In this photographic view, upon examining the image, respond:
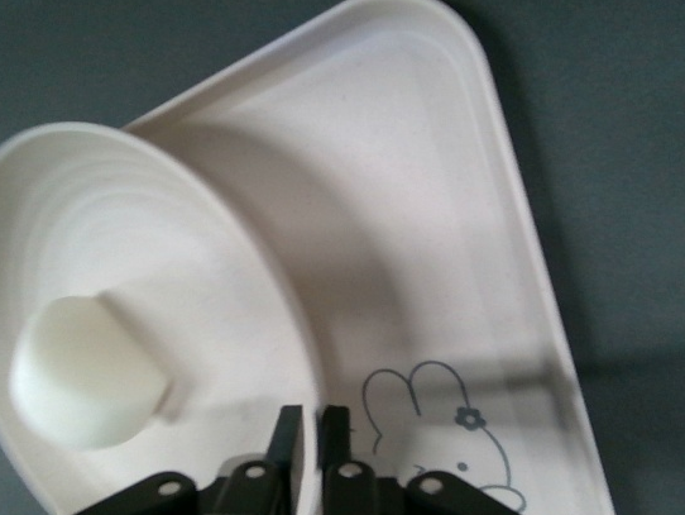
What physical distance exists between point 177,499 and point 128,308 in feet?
0.323

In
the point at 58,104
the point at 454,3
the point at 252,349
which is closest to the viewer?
the point at 454,3

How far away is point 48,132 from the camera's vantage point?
168mm

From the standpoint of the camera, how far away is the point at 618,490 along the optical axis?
0.164m

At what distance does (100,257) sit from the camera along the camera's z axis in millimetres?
186

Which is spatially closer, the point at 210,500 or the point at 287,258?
the point at 210,500

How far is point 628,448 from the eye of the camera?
160 mm

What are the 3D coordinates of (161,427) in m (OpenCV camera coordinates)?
(-0.074, 0.069, 0.195)

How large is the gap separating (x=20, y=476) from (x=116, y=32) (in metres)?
0.287

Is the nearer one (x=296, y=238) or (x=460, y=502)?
(x=460, y=502)

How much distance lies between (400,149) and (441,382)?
0.277 feet

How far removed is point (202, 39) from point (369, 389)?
0.151m

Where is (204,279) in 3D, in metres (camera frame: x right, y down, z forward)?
(-0.050, 0.008, 0.174)

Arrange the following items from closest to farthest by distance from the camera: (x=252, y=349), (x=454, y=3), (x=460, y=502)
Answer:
(x=460, y=502) → (x=454, y=3) → (x=252, y=349)

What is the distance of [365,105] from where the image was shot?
16.6cm

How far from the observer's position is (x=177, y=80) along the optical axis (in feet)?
0.647

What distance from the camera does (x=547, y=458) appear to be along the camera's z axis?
16.8cm

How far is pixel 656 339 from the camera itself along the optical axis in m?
0.150

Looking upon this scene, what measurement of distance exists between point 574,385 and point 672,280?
4.4 cm

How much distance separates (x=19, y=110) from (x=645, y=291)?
0.278 metres

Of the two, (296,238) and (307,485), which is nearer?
(307,485)

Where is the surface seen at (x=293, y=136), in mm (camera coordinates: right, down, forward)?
(-18, -44, 179)

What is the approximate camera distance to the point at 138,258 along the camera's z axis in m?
0.181
